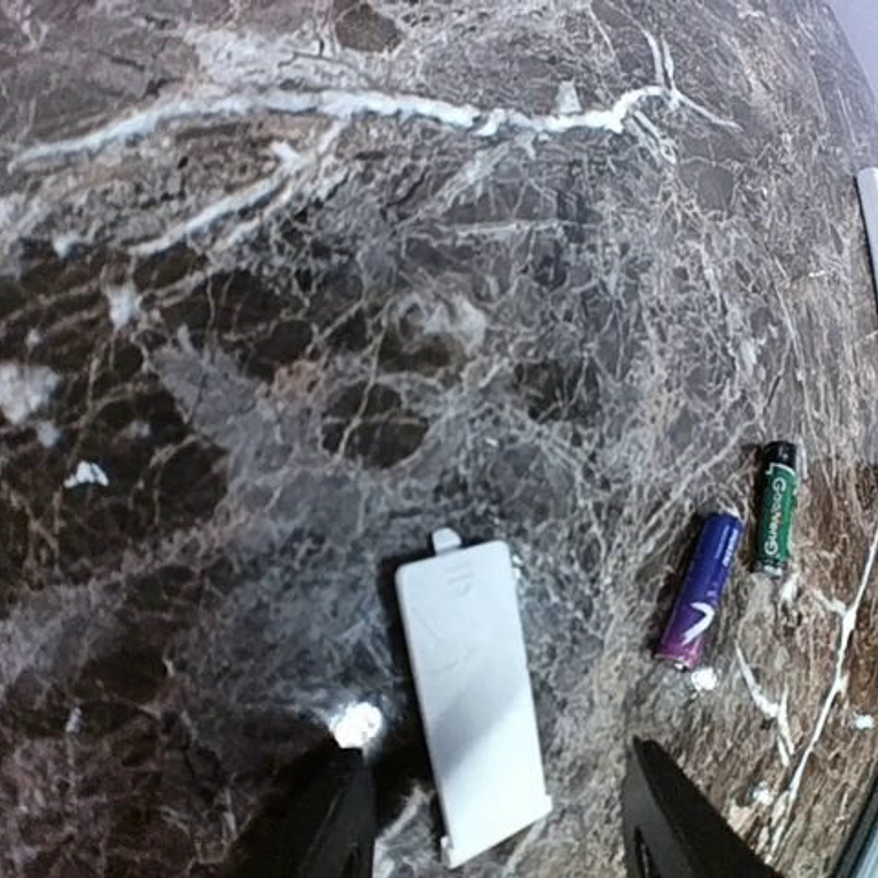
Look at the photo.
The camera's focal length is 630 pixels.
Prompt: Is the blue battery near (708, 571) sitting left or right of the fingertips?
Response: Right

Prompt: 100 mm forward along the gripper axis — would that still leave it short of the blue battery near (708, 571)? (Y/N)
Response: N

